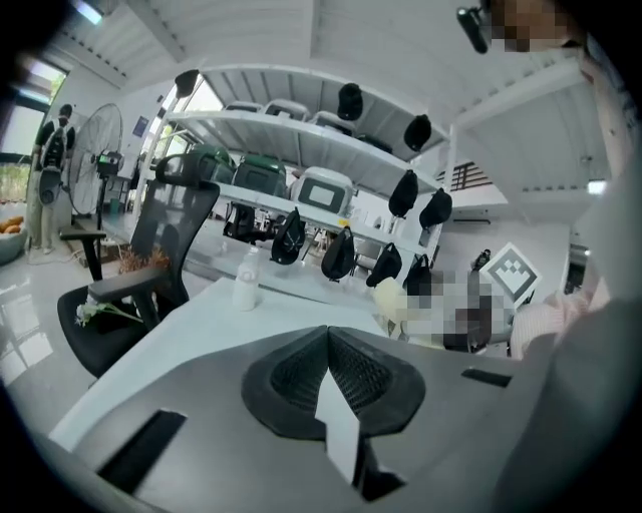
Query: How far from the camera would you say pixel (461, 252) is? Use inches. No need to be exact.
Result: Its depth is about 127 in.
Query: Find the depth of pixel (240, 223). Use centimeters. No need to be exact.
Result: Roughly 145 cm.
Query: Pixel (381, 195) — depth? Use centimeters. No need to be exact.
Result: About 129 cm from the camera.
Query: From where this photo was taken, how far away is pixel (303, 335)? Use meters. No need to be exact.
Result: I'd estimate 0.09 m.
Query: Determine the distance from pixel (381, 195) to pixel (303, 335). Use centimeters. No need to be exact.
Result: Just about 145 cm.
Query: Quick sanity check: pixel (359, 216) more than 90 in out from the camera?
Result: Yep
